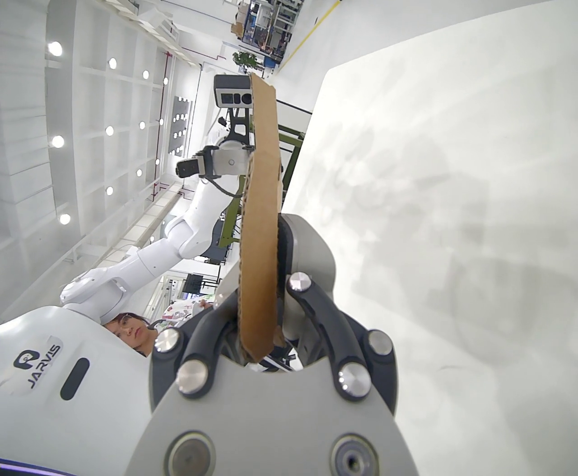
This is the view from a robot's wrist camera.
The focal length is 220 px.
What's the distance between the spot at column 233, row 450 and the counter at pixel column 429, row 180?
(1) 26.7 cm (2) 17.7 cm

(1) 26.7 cm

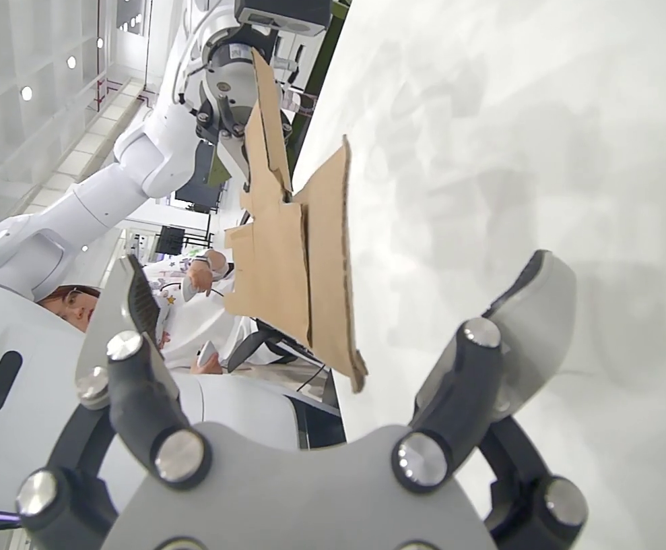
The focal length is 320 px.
What's the distance between the spot at column 109, row 5 and the spot at column 19, row 143?
(1) 480.9 cm (2) 72.3 cm (3) 135.9 cm (4) 255.7 cm

(4) 255.7 cm

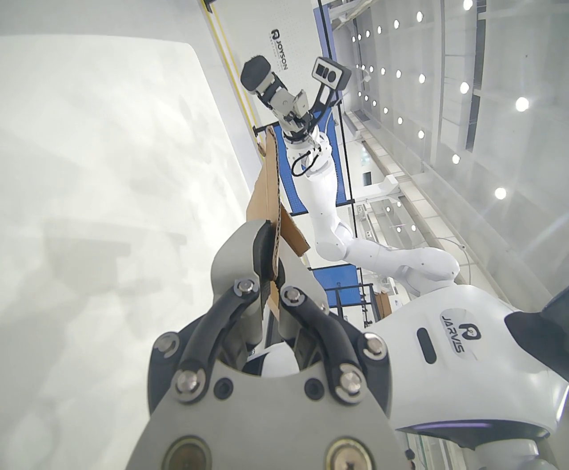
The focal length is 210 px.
What's the distance between the spot at column 456, row 88 and the spot at column 188, row 65?
(1) 521.5 cm (2) 1141.9 cm

(1) 521.5 cm

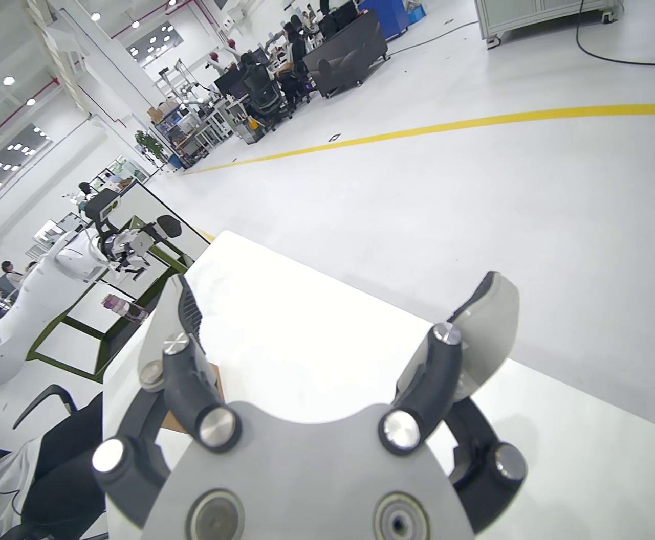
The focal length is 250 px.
What's the distance between the spot at column 352, row 330 and the spot at column 438, row 445?
(1) 2.2 cm (2) 16.3 cm (3) 4.3 cm (4) 8.4 cm

(2) 16.3 cm

